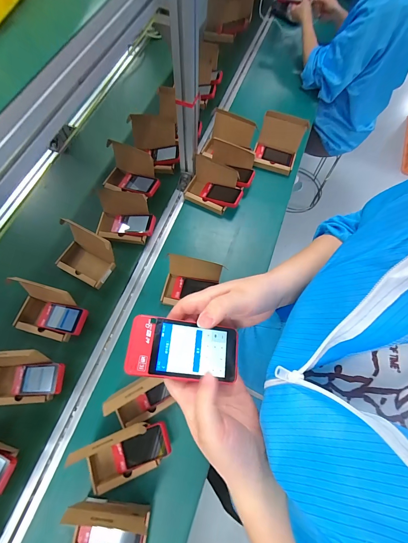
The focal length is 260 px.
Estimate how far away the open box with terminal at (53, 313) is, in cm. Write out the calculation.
Endpoints: (7, 279), (80, 333)
Actual span ≈ 22.0 cm
Span in the image = √((80 - 7)² + (333 - 279)²) = 91 px
Depth = focal length · actual span / span in the image = 260 · 22.0 / 91 = 62.9 cm
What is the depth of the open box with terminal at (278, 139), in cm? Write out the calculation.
Endpoints: (288, 114), (271, 171)
Actual span ≈ 18.9 cm
Span in the image = √((288 - 271)² + (171 - 114)²) = 59 px
Depth = focal length · actual span / span in the image = 260 · 18.9 / 59 = 83.3 cm
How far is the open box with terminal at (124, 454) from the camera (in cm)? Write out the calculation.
Endpoints: (67, 466), (154, 423)
Actual span ≈ 18.9 cm
Span in the image = √((154 - 67)² + (466 - 423)²) = 97 px
Depth = focal length · actual span / span in the image = 260 · 18.9 / 97 = 50.7 cm
